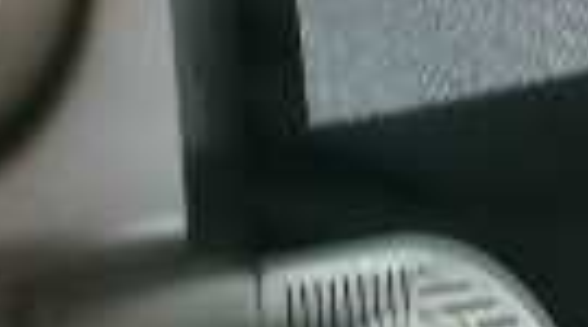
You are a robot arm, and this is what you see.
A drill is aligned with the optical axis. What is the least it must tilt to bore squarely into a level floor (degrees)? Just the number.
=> 9
